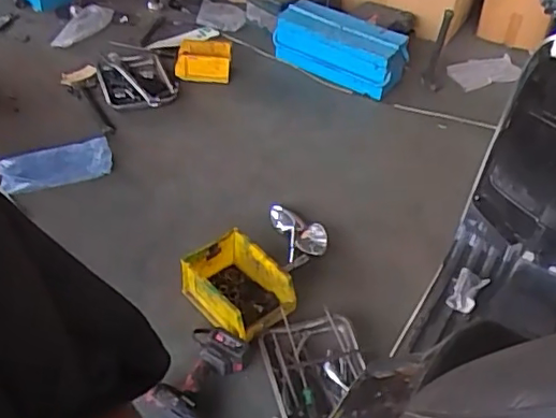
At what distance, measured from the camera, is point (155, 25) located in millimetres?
2788

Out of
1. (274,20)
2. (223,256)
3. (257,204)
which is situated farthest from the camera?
(274,20)

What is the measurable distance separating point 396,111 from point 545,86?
4.483ft

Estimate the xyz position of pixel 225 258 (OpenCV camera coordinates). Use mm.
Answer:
(-145, 138, 1717)

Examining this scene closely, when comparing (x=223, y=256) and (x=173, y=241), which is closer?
(x=223, y=256)

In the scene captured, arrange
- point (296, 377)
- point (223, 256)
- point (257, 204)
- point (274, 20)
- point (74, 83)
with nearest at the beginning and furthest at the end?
point (296, 377), point (223, 256), point (257, 204), point (74, 83), point (274, 20)

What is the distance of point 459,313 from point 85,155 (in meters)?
1.36

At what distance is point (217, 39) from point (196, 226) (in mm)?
916

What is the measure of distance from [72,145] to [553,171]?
1514 millimetres

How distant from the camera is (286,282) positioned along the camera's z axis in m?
1.67

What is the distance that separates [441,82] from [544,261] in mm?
1409

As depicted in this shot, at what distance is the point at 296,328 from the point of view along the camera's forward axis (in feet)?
5.43

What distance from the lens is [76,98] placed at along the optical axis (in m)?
2.39

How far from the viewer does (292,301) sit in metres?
1.67

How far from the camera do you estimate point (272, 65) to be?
2732 mm

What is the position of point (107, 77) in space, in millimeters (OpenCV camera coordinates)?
(-681, -524, 2456)

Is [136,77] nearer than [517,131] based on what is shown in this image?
No

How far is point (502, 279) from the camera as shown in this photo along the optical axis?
1.34 meters

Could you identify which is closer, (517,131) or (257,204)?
(517,131)

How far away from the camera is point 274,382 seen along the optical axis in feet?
5.00

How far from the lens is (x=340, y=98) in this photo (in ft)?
8.29

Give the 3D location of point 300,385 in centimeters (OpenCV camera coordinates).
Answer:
(5.5, 43.7, 153.0)

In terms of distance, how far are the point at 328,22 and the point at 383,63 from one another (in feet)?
0.96
